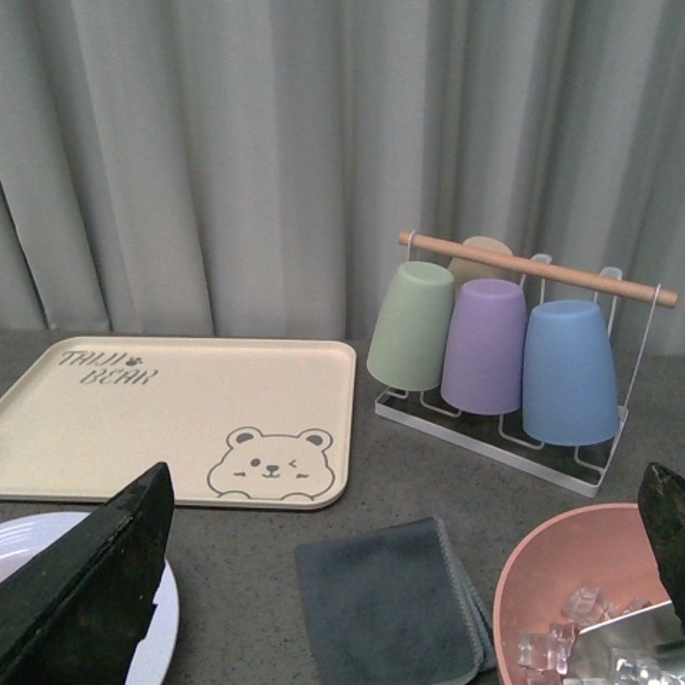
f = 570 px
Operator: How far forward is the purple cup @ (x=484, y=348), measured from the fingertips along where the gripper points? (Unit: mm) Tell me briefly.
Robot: Looking down the gripper's axis, the fingertips are behind the purple cup @ (x=484, y=348) by 343 millimetres.
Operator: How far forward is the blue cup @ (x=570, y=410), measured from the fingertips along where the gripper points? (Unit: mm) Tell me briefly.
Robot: Looking down the gripper's axis, the fingertips are behind the blue cup @ (x=570, y=410) by 294 millimetres.
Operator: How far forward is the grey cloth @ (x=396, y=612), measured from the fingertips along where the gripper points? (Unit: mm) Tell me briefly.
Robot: Looking down the gripper's axis, the fingertips are behind the grey cloth @ (x=396, y=612) by 174 millimetres.
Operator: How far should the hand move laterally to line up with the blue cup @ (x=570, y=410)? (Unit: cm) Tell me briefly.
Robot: Measured sideways from the fingers, the position of the blue cup @ (x=570, y=410) is 16.9 centimetres right.
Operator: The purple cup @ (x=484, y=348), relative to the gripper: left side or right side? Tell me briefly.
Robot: Measured against the claw, the purple cup @ (x=484, y=348) lies right.
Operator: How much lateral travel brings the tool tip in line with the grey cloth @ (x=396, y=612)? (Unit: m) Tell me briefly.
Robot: Measured left/right from the fingertips, the grey cloth @ (x=396, y=612) sits 0.025 metres right.
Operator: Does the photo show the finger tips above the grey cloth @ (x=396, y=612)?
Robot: Yes.
